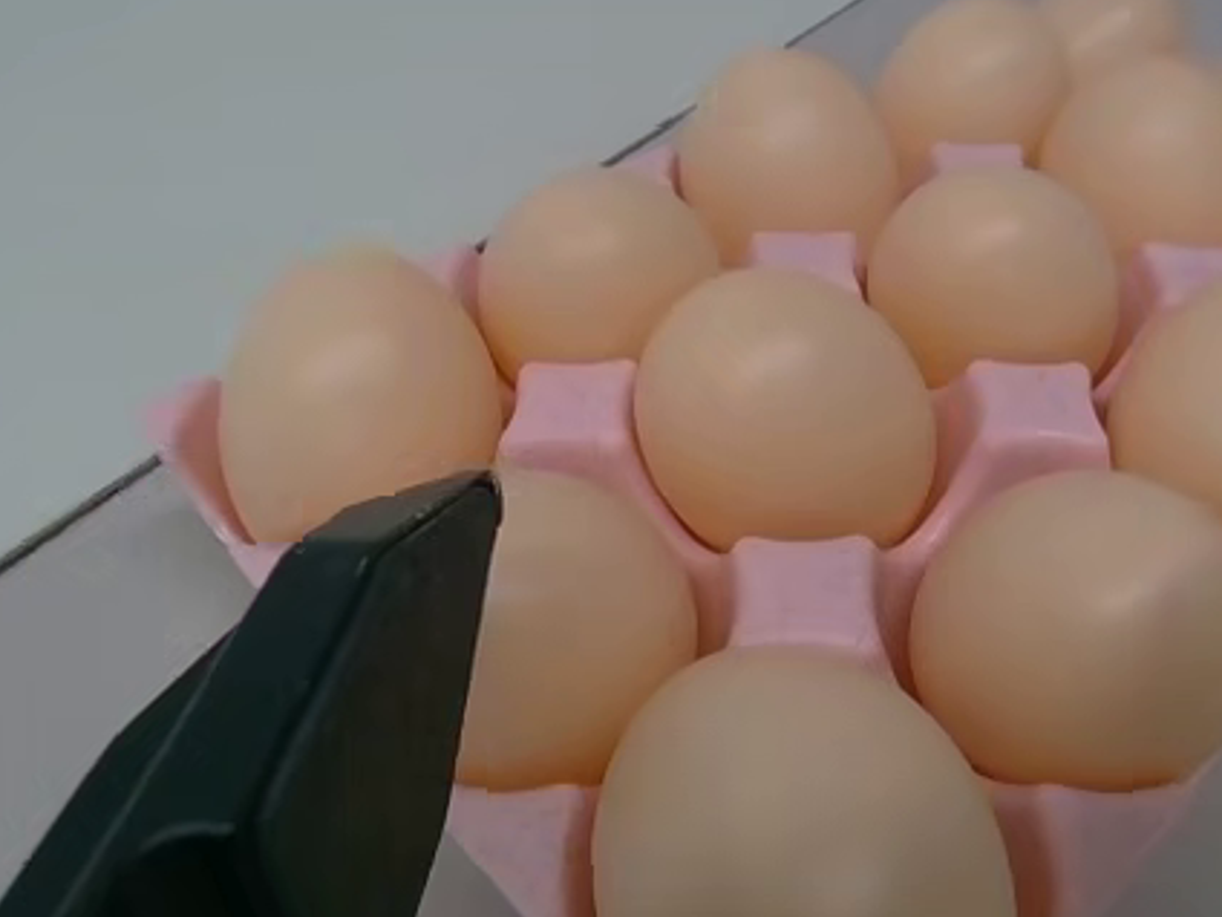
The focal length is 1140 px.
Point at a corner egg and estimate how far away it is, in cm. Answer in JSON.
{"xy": [808, 866], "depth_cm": 9.9}
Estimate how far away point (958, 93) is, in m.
0.212
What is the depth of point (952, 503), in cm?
15.5
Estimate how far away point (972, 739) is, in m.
0.130
